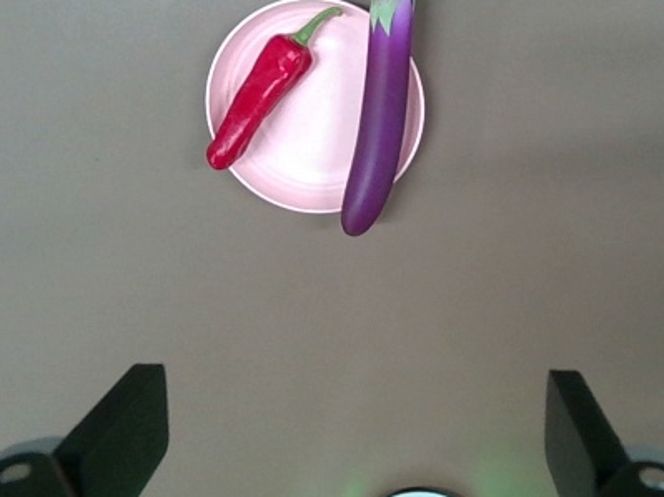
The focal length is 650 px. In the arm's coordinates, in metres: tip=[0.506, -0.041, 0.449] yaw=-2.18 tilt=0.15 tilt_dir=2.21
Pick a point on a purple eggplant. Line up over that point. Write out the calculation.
Purple eggplant: pixel (378, 115)
Going straight down, the gripper lands at: (408, 126)
Error right in the image ≈ -0.023 m
Error up in the image ≈ 0.018 m
Image right, in the arm's axes = (cos(yaw), sin(yaw)) = (cos(-2.18), sin(-2.18)) = (-0.572, -0.820)
Image up, in the arm's axes = (-sin(yaw), cos(yaw)) = (0.820, -0.572)
Move = error right × image right + error up × image up = -0.023 × (-0.572, -0.820) + 0.018 × (0.820, -0.572) = (0.028, 0.009) m
Target = tip + move = (0.506, -0.041) + (0.028, 0.009) = (0.534, -0.032) m
Length of the move = √(0.028² + 0.009²) = 0.029 m
Already lined up (within 0.02 m)? 0.029 ≥ 0.02, so no
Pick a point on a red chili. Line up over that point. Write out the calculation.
Red chili: pixel (262, 95)
Going straight down, the gripper lands at: (408, 126)
Error right in the image ≈ -0.128 m
Error up in the image ≈ 0.033 m
Image right, in the arm's axes = (cos(yaw), sin(yaw)) = (cos(-2.18), sin(-2.18)) = (-0.572, -0.820)
Image up, in the arm's axes = (-sin(yaw), cos(yaw)) = (0.820, -0.572)
Move = error right × image right + error up × image up = -0.128 × (-0.572, -0.820) + 0.033 × (0.820, -0.572) = (0.100, 0.086) m
Target = tip + move = (0.506, -0.041) + (0.100, 0.086) = (0.606, 0.045) m
Length of the move = √(0.100² + 0.086²) = 0.132 m
Already lined up (within 0.02 m)? 0.132 ≥ 0.02, so no
